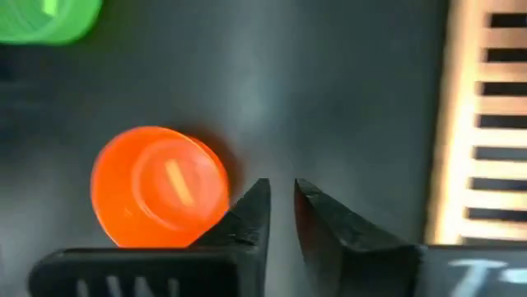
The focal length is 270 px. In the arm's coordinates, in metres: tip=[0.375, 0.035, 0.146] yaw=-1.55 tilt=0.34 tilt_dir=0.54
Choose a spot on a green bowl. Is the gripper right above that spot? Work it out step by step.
Green bowl: at (64, 13)
Where the gripper would land: (299, 160)
Offset right in the picture ≈ -0.194 m
Offset up in the picture ≈ 0.125 m
Picture right, in the arm's axes = (cos(yaw), sin(yaw)) = (cos(-1.55), sin(-1.55)) = (0.021, -1.000)
Picture up, in the arm's axes = (-sin(yaw), cos(yaw)) = (1.000, 0.021)
Move = offset right × picture right + offset up × picture up = -0.194 × (0.021, -1.000) + 0.125 × (1.000, 0.021) = (0.121, 0.197) m
Goal = tip + move = (0.375, 0.035) + (0.121, 0.197) = (0.496, 0.232) m
Length of the move = √(0.121² + 0.197²) = 0.231 m
Lined up (within 0.02 m)? 0.231 ≥ 0.02, so no
